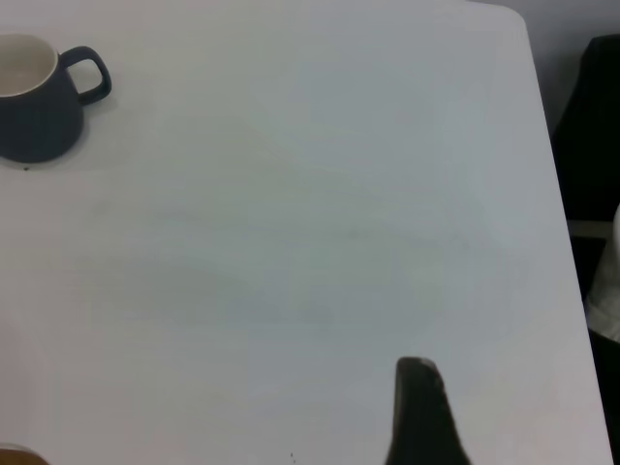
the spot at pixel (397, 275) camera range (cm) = 51.7
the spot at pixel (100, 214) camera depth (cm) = 52.0
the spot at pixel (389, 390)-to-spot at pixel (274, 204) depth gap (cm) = 7.7
